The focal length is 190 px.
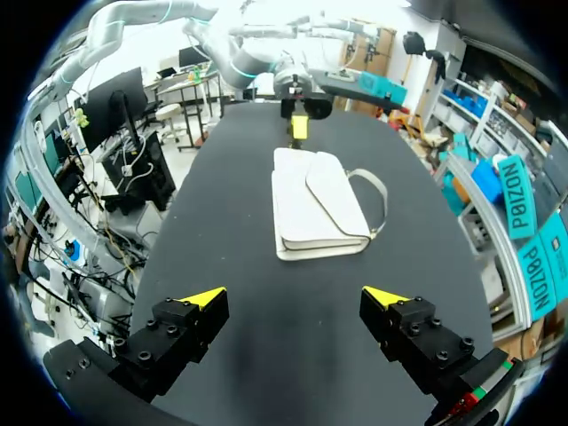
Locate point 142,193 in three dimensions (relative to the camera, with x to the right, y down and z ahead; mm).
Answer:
(-1039, -184, 974)

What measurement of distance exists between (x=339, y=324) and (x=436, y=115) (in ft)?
12.586

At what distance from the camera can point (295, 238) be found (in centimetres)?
23.1

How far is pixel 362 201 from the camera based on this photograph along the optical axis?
0.364m

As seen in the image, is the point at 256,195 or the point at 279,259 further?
the point at 256,195

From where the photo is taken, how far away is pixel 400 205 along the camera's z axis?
0.373 meters

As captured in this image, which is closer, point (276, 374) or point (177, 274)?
point (276, 374)

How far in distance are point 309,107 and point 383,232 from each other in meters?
0.301

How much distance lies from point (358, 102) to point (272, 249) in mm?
3303

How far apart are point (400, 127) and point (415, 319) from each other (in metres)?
3.714

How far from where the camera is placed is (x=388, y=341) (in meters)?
0.068

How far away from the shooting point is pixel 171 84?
2.196 meters

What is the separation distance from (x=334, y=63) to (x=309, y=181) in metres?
3.029

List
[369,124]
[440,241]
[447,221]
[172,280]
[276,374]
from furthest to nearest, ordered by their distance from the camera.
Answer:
1. [369,124]
2. [447,221]
3. [440,241]
4. [172,280]
5. [276,374]

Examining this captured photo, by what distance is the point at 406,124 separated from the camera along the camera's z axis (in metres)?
2.665

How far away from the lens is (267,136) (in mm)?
488

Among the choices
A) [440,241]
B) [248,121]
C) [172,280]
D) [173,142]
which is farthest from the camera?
[173,142]

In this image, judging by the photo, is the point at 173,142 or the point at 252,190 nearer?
the point at 252,190

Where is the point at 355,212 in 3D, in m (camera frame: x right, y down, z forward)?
(0.092, -0.012, 0.271)

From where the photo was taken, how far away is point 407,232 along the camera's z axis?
32.8cm

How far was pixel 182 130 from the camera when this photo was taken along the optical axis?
1950mm

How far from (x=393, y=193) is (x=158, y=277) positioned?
49.6 cm

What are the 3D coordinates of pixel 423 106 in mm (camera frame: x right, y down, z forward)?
(2355, -2064, 2335)
